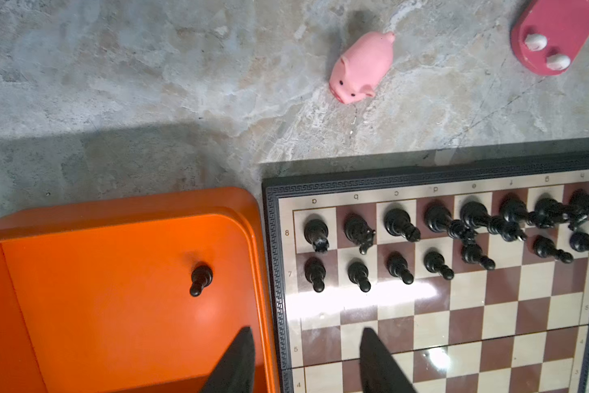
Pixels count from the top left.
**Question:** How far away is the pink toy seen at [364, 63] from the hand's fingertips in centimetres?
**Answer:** About 15.1 centimeters

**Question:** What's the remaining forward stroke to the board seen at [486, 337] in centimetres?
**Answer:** About 9.4 centimeters

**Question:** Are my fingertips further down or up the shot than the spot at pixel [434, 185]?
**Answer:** Down

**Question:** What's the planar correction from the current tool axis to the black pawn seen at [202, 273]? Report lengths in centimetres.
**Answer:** Left by 7.7 centimeters / down by 6.2 centimeters

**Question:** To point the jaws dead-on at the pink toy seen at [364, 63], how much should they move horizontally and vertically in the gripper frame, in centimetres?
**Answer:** Right by 3.9 centimeters / up by 7.3 centimeters

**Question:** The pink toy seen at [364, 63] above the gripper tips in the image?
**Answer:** Yes

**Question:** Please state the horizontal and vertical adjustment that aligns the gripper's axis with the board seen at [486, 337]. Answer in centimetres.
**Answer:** Right by 15.9 centimeters / down by 13.2 centimeters

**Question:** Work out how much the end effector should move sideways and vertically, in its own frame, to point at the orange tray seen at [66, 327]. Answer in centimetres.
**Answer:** Left by 18.3 centimeters / down by 10.0 centimeters

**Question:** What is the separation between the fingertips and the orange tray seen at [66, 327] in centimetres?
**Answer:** About 22.4 centimeters

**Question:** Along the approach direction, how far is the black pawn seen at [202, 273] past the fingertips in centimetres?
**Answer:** About 9.6 centimeters

